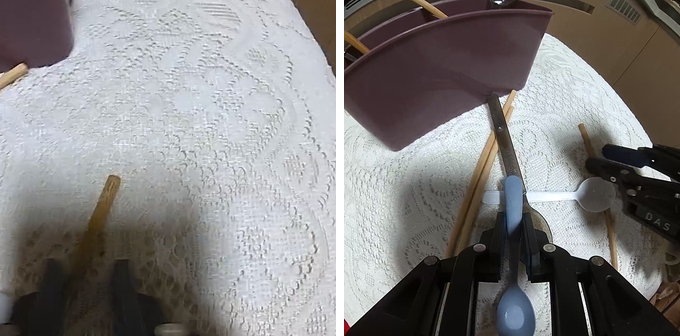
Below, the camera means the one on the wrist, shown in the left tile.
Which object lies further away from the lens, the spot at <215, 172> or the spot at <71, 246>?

the spot at <215, 172>

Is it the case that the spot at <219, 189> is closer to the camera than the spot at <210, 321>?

no

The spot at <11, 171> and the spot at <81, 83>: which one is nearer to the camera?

the spot at <11, 171>

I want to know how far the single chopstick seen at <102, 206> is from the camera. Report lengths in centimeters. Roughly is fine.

14 cm

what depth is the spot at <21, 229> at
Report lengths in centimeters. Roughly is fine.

13 cm

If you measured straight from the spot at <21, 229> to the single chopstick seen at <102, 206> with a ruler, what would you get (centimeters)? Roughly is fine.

4 cm

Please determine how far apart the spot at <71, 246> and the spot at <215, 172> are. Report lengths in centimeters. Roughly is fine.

7 cm

